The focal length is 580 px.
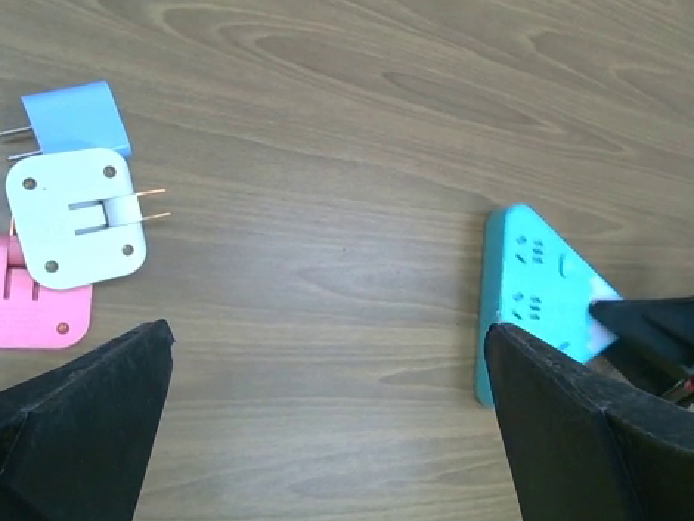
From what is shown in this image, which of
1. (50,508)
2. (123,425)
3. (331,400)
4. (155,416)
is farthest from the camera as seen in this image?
(331,400)

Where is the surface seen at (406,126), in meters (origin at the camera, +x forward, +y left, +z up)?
(0.420, -0.043, 0.097)

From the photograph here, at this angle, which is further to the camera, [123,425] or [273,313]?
[273,313]

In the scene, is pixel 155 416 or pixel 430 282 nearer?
pixel 155 416

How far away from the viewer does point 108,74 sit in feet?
1.069

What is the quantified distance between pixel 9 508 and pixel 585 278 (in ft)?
1.410

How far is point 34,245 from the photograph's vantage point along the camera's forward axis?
0.894 feet

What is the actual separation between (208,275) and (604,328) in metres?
0.299

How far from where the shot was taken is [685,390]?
0.401 meters

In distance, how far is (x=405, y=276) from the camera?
0.411m

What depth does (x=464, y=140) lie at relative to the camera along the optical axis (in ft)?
1.456

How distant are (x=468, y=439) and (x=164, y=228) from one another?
266mm

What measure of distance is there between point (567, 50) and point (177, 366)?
0.418 meters

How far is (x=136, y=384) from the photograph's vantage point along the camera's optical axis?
0.417 ft

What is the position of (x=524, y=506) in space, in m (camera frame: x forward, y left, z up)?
(0.121, -0.038, -0.053)

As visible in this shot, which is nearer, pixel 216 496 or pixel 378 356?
pixel 216 496

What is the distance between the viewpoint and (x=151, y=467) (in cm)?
32.3

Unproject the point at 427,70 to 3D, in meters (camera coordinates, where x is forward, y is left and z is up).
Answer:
(0.432, -0.060, 0.142)

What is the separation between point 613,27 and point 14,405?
1.936 ft

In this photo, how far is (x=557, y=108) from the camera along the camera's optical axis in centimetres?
49.5

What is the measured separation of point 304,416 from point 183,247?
5.17 inches

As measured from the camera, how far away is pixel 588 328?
43.8 cm

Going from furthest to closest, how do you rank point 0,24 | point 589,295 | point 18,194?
point 589,295 → point 0,24 → point 18,194
